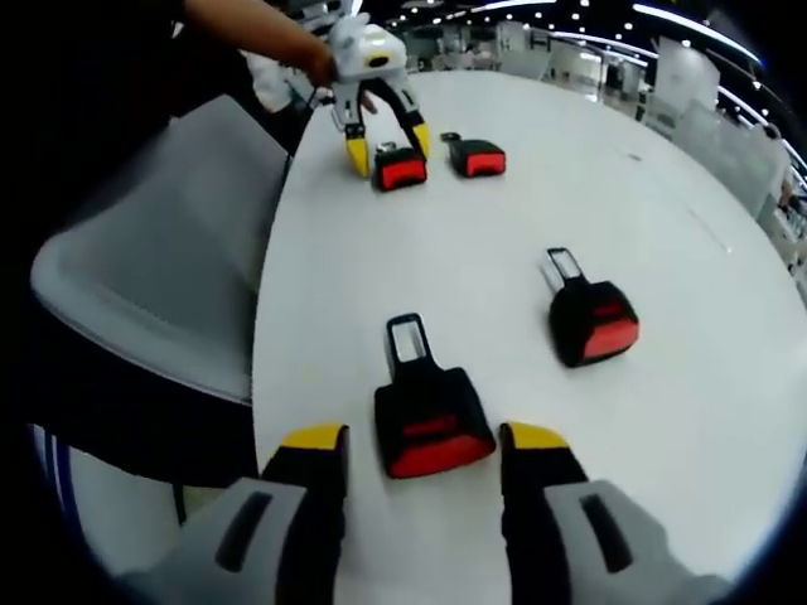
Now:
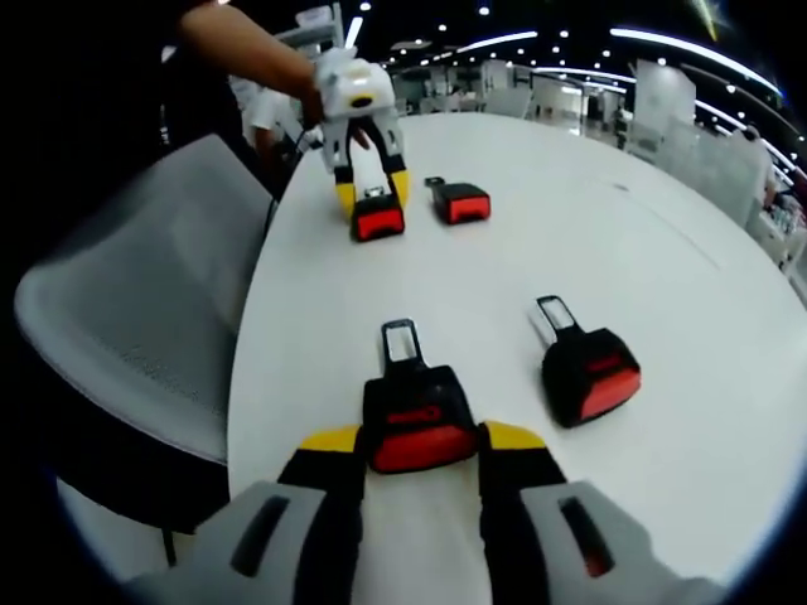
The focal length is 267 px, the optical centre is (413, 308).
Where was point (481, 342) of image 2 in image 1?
[495, 285]
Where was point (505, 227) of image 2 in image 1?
[519, 183]
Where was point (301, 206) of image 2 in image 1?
[318, 159]
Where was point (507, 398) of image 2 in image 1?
[518, 337]
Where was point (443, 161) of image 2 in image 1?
[459, 118]
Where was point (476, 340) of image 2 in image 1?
[490, 284]
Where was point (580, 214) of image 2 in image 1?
[592, 178]
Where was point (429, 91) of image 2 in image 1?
[441, 48]
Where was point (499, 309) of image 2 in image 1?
[512, 257]
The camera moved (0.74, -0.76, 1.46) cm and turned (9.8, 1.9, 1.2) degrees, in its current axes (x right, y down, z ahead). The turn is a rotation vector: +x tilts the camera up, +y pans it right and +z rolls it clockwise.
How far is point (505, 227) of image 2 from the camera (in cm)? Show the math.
In image 1: (519, 183)
Lens distortion: too large to triangulate
Depth ≈ 26.0 cm
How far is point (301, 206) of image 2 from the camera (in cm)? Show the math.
In image 1: (318, 159)
Lens distortion: too large to triangulate
Depth ≈ 37.3 cm
